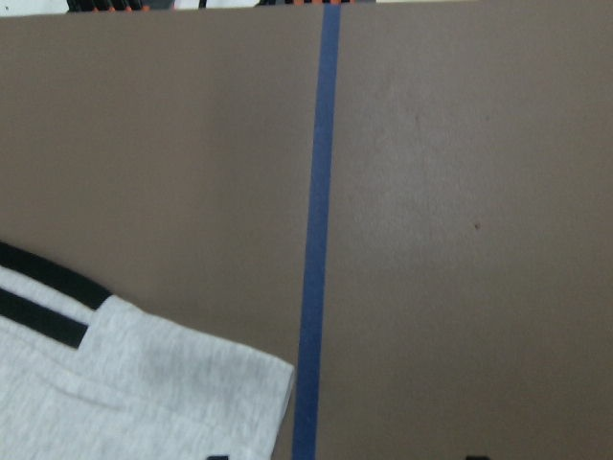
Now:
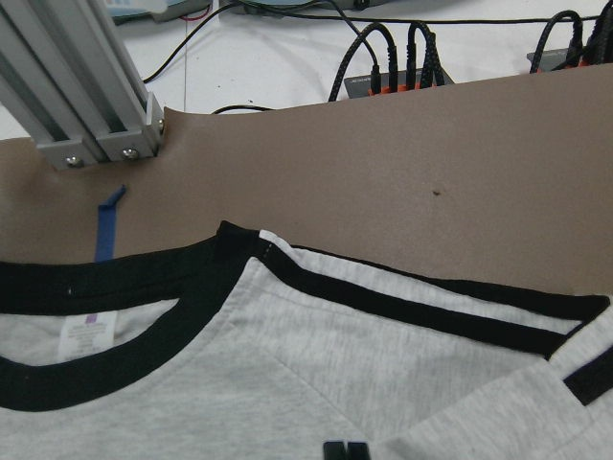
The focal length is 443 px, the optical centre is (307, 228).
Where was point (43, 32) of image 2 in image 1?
out of view
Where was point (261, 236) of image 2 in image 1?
out of view
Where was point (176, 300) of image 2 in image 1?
out of view
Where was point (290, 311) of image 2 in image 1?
out of view
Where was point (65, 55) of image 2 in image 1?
out of view
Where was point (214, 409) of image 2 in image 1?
out of view
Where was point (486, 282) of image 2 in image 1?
out of view
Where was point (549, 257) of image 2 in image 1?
[24, 231]
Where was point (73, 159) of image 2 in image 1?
out of view
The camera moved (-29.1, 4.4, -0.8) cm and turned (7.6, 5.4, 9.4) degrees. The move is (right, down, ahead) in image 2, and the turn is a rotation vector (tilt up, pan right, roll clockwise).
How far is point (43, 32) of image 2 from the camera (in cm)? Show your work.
Match in image 1: out of view, so can't triangulate
Depth by eye ≈ 19.0 cm
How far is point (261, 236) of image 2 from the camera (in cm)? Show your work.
Match in image 1: out of view, so can't triangulate
Depth by eye ≈ 22.7 cm
